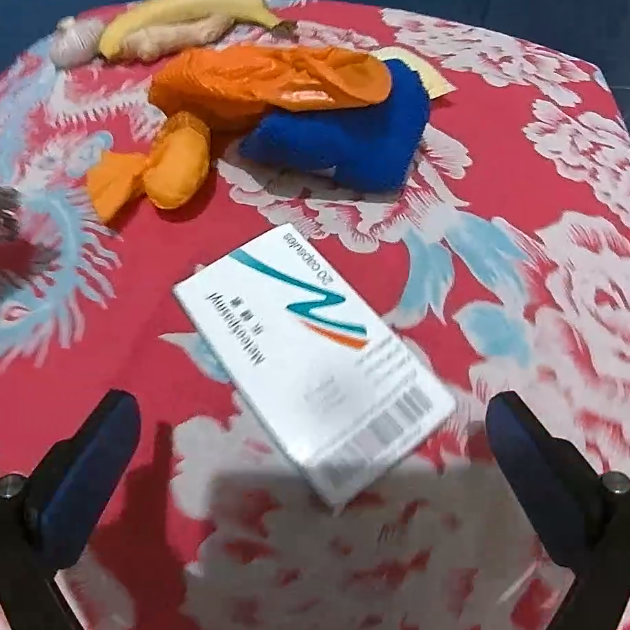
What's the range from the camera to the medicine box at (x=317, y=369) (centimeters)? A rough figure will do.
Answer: Roughly 13 centimeters.
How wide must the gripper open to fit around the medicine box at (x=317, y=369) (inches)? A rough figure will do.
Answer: Somewhere near 2 inches.
